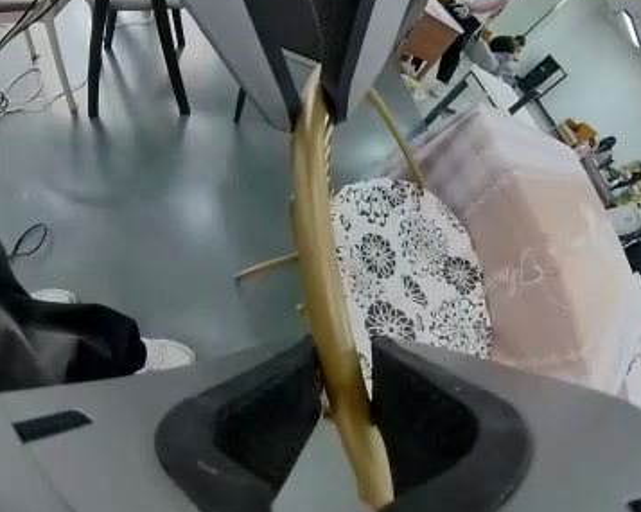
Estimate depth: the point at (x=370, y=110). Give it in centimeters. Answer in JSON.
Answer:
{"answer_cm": 136}
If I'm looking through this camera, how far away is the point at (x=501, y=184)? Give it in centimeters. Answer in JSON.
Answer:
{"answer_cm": 41}
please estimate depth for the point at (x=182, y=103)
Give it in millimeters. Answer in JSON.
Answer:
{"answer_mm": 819}
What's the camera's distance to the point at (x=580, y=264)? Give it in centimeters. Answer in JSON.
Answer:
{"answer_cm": 38}
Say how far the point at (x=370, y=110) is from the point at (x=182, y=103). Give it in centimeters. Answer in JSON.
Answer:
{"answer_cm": 100}
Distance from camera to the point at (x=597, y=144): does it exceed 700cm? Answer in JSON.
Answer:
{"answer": false}
